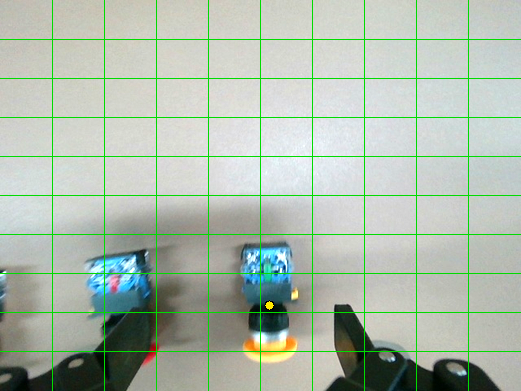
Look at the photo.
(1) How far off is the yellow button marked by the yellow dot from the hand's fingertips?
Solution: 6.8 cm
